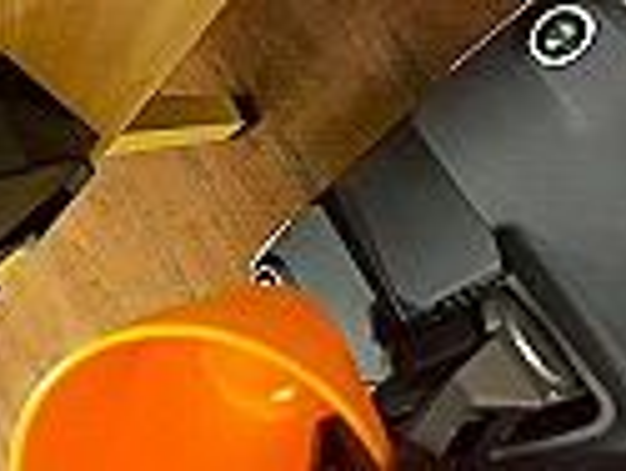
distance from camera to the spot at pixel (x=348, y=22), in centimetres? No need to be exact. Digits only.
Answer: 87
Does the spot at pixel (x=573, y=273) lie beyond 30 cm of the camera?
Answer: yes
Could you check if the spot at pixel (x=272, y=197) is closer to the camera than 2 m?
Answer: yes
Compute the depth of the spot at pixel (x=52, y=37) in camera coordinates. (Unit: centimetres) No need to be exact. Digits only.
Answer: 21
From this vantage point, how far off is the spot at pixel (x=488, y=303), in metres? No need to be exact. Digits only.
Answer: 0.49
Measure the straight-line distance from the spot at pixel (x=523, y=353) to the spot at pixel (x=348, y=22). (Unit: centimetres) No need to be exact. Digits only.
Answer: 68
